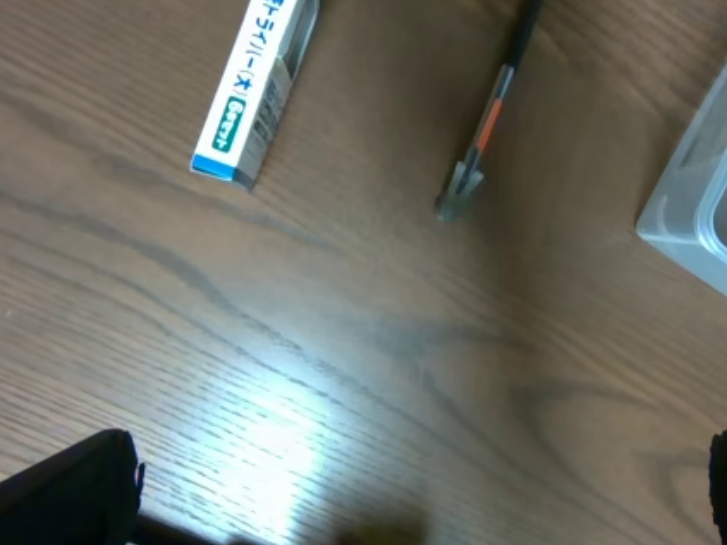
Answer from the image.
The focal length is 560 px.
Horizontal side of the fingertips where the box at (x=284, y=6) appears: left
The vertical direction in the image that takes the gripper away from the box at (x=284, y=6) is down.
